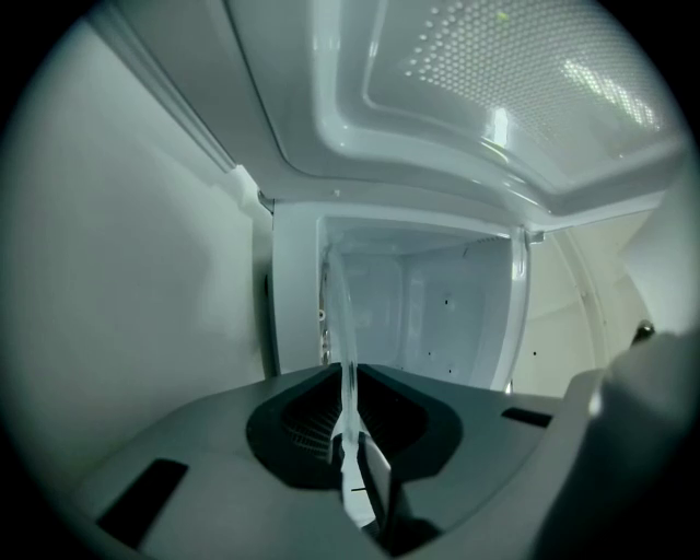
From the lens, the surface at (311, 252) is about 96 mm away.
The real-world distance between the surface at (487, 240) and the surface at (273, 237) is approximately 191 mm.
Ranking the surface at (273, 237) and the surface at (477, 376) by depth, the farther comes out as the surface at (477, 376).
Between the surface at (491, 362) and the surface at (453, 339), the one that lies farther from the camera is the surface at (453, 339).
